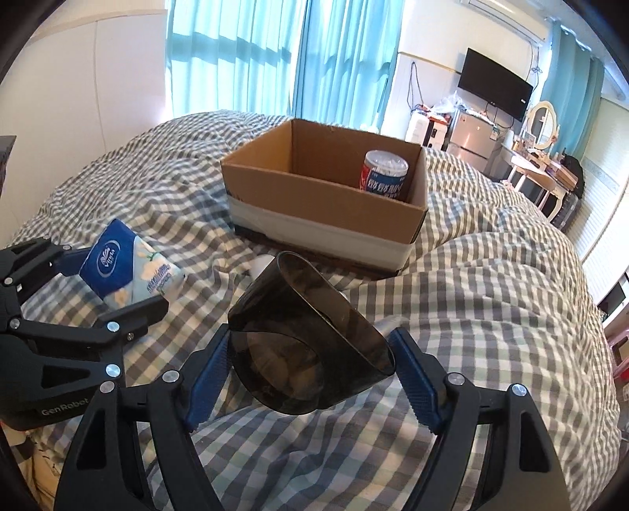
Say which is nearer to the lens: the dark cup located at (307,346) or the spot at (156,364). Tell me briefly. Should be the dark cup located at (307,346).
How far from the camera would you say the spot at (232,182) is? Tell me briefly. About 24 cm.
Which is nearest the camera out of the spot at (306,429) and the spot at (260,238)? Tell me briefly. the spot at (306,429)
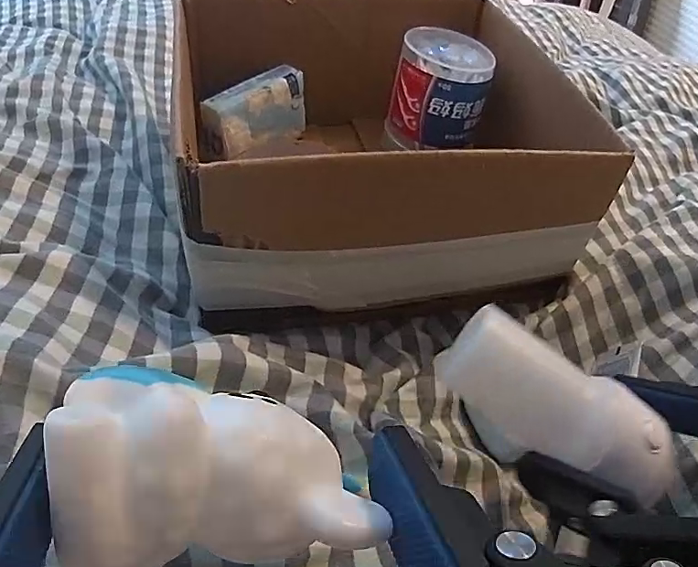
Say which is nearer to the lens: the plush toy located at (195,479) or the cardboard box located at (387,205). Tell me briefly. Should be the plush toy.
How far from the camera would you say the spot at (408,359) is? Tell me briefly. About 27 cm.
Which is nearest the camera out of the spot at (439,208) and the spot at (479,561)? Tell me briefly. the spot at (479,561)
